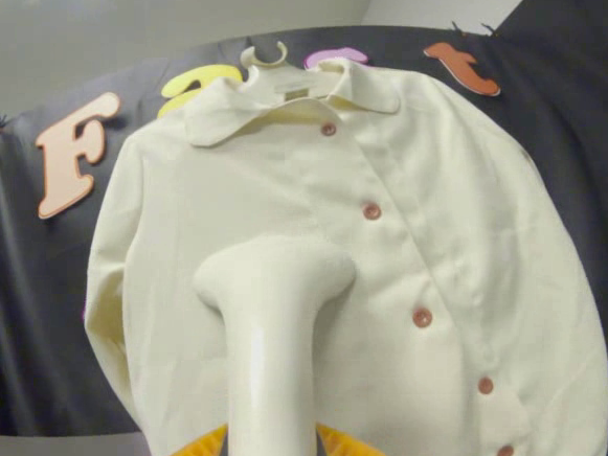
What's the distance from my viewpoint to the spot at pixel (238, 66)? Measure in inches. I'd estimate 31.4 in.
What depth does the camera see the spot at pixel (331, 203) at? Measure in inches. That's 10.8 in.
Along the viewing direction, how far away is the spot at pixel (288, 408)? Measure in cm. Depth: 10.9 cm.
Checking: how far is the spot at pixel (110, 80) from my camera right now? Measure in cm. Looks like 79.3 cm.
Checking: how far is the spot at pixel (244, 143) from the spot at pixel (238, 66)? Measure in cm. That's roughly 64.9 cm.
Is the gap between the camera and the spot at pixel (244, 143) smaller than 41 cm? Yes.
